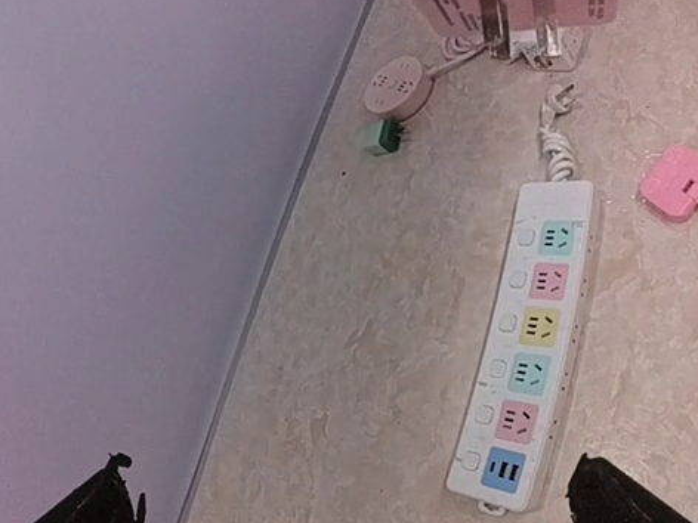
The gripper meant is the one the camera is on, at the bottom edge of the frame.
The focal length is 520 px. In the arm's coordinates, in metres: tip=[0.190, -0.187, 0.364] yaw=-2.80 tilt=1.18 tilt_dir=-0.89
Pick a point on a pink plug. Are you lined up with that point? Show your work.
Pink plug: pixel (676, 186)
Where the gripper would land if it went straight down: (644, 503)
Error right in the image ≈ 0.102 m
Error up in the image ≈ 0.249 m
Image right, in the arm's axes = (cos(yaw), sin(yaw)) = (cos(-2.80), sin(-2.80)) = (-0.942, -0.335)
Image up, in the arm's axes = (-sin(yaw), cos(yaw)) = (0.335, -0.942)
Move = error right · image right + error up · image up = 0.102 · (-0.942, -0.335) + 0.249 · (0.335, -0.942) = (-0.013, -0.269) m
Goal = tip + move = (0.190, -0.187) + (-0.013, -0.269) = (0.177, -0.456) m
Length of the move = √((-0.013)² + (-0.269)²) = 0.269 m
Lined up (within 0.02 m)? 0.269 ≥ 0.02, so no
